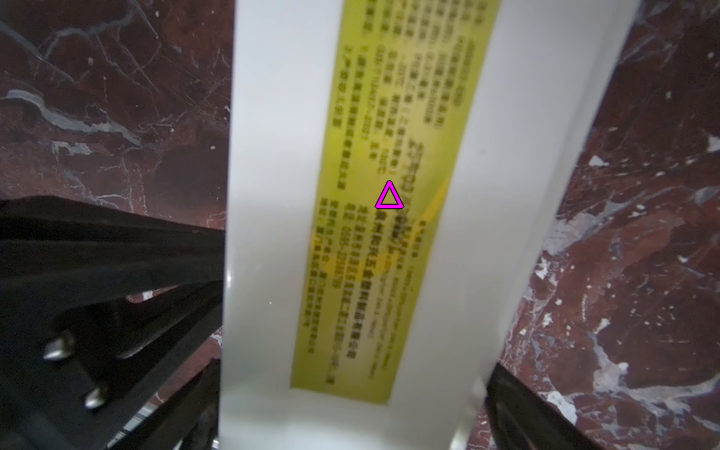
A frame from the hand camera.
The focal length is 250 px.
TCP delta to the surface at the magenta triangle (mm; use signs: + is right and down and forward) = [9, -66, -2]
